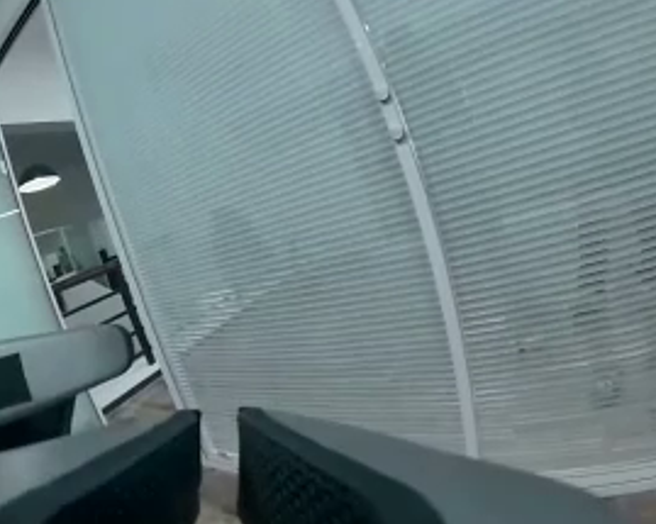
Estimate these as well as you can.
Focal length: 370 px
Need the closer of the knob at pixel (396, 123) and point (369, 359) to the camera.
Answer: The knob at pixel (396, 123).
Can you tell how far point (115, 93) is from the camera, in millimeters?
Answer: 1096 mm.
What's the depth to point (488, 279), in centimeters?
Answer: 92.1 cm.
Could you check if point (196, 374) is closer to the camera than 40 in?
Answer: No.
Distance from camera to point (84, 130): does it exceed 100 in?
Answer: No.
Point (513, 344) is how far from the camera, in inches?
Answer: 37.2 in.
